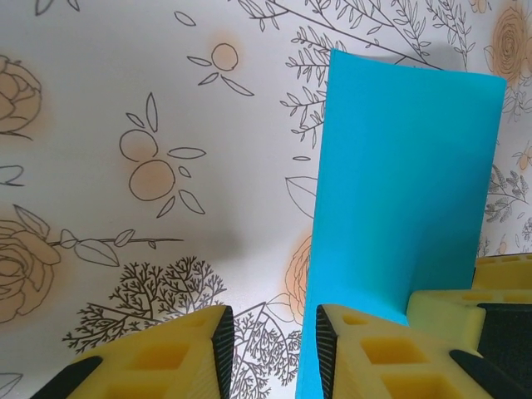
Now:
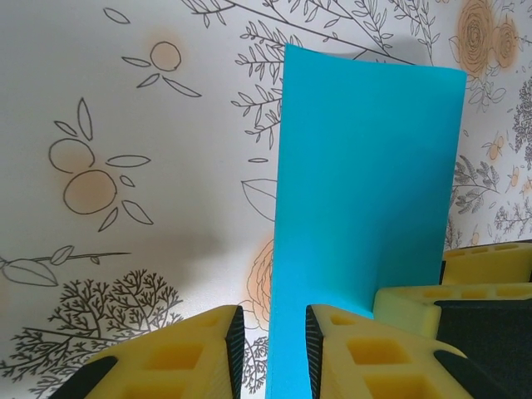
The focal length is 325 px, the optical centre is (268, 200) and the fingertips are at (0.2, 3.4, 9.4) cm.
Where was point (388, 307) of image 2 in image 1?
[424, 309]
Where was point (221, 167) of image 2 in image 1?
[268, 163]
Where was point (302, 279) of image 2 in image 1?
[336, 277]
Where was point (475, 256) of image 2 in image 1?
[507, 264]
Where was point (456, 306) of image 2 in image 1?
[502, 309]
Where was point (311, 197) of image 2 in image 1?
[348, 196]
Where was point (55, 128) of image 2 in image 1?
[126, 119]
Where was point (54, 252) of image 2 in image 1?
[118, 234]
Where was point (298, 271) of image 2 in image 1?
[333, 269]
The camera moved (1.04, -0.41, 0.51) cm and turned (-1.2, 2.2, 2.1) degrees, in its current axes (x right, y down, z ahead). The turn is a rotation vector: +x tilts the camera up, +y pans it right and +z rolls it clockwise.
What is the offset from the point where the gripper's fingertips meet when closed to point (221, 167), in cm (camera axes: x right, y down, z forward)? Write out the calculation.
Same point in image 1: (268, 163)
Lens distortion: small
Corrected for the turn = (268, 163) rotated by (1.2, -2.2, -2.1) degrees = (254, 156)
Parallax in x = 254 − 221 = 33 px
Pixels from centre = 254 − 268 = -14 px
Depth = (focal length × move right − pixels from centre × move ahead) / parallax = (325 × 1.04 − (-14) × 0.51) / 33 = (338 − (-7.14)) / 33 = 345.14 / 33 = 10.5 cm
Right of the camera = (x − centre x) × depth / focal length = (221 − 268) × 10.5 / 325 = -1.5 cm
Down from the camera = (y − centre y) × depth / focal length = (167 − 200) × 10.5 / 325 = -1.1 cm
From the fingertips = (right, down, depth) − fingertips = (-1.5, -1.1, 10.5) − (0.2, 3.4, 9.4) = (-1.7, -4.5, 1.1) cm
Would closing now pinch that exact spot? no
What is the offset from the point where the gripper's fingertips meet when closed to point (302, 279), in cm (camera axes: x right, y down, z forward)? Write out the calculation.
Same point in image 1: (336, 277)
Lens distortion: small
Corrected for the turn = (336, 277) rotated by (1.2, -2.2, -2.1) degrees = (325, 267)
Parallax in x = 325 − 302 = 23 px
Pixels from centre = 325 − 268 = 57 px
Depth = (focal length × move right − pixels from centre × move ahead) / parallax = (325 × 1.04 − 57 × 0.51) / 23 = (338 − 29.07) / 23 = 308.93 / 23 = 13.4 cm
Right of the camera = (x − centre x) × depth / focal length = (302 − 268) × 13.4 / 325 = 1.4 cm
Down from the camera = (y − centre y) × depth / focal length = (279 − 200) × 13.4 / 325 = 3.3 cm
From the fingertips = (right, down, depth) − fingertips = (1.4, 3.3, 13.4) − (0.2, 3.4, 9.4) = (1.2, -0.1, 4.0) cm
Would closing now pinch that exact spot? no
